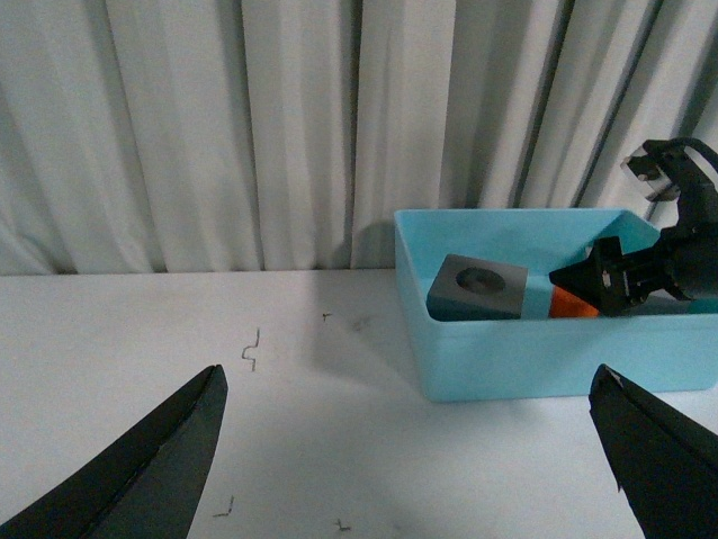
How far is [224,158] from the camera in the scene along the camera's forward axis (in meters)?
0.537

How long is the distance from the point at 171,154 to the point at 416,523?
45.9 cm

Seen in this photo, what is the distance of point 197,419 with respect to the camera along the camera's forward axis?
0.084 m

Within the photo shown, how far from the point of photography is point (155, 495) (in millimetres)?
72

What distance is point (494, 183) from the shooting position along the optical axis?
0.582 metres

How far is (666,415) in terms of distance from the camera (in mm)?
81

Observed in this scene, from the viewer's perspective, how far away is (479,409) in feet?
1.393

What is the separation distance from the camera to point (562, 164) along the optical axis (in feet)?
1.871

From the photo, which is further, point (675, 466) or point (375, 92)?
point (375, 92)

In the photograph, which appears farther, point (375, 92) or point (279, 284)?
point (279, 284)

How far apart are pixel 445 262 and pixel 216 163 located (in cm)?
29.4

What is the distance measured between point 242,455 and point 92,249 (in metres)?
0.378

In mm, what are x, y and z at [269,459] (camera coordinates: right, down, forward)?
(-75, 160, 374)

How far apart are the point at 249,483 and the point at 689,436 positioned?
346mm

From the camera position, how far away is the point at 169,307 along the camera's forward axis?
55.9cm

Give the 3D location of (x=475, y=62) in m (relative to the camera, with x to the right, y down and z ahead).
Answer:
(0.131, -0.233, 0.507)

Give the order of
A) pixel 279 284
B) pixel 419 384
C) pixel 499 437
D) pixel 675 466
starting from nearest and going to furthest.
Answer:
pixel 675 466 < pixel 499 437 < pixel 419 384 < pixel 279 284

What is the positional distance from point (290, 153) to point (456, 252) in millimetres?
251

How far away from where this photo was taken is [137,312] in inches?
21.62

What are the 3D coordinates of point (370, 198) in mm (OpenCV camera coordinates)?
(15, -89, 570)

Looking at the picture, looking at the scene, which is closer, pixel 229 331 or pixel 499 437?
pixel 499 437

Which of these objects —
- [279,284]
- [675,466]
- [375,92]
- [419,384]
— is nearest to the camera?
[675,466]

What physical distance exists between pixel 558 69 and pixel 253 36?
1.118 ft
